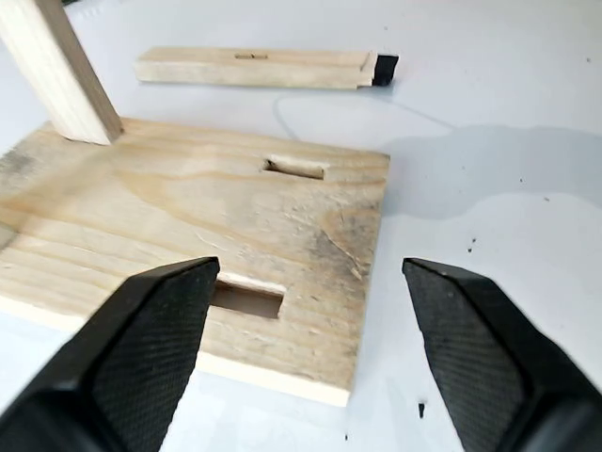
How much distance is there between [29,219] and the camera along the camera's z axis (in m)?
0.156

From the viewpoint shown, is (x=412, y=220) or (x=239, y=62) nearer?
(x=412, y=220)

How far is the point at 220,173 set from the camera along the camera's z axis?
17.1cm

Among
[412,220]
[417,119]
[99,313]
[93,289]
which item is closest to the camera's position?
[99,313]

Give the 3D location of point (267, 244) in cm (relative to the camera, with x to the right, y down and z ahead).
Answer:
(-1.9, -0.1, 14.1)

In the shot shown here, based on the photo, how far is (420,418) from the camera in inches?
4.65

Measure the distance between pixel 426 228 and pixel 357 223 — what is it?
0.049 meters

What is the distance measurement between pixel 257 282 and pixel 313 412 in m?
0.060

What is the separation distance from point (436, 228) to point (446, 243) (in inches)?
0.43

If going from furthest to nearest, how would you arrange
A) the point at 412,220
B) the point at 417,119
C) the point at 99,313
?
the point at 417,119, the point at 412,220, the point at 99,313

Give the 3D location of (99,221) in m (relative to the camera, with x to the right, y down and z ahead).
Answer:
(-0.111, -0.013, 0.153)

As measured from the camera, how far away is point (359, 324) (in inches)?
4.70

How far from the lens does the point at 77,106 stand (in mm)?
177

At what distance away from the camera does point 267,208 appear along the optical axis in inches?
6.08

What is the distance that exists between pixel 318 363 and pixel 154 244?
99 mm

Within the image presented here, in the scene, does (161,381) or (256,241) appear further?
(256,241)

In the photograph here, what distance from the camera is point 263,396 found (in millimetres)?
122

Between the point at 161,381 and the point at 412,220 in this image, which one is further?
the point at 412,220

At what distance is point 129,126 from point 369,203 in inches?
7.11

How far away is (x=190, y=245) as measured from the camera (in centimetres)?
14.2

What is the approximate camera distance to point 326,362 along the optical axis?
11.2cm

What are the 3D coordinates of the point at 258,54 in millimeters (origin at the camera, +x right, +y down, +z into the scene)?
(-45, -178, 264)

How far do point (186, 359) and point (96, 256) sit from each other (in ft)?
0.320
